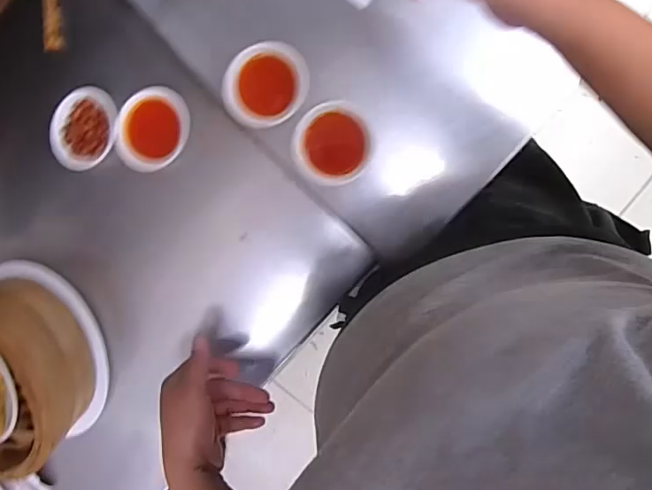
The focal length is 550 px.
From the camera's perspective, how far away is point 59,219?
4.810 ft

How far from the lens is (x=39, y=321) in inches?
17.47

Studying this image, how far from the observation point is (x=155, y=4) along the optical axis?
481 mm

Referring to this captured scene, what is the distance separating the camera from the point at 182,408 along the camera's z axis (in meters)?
0.444

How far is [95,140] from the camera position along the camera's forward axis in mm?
496

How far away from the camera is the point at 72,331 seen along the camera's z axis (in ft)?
1.646

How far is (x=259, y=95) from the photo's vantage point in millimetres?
475

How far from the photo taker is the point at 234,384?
0.490 metres
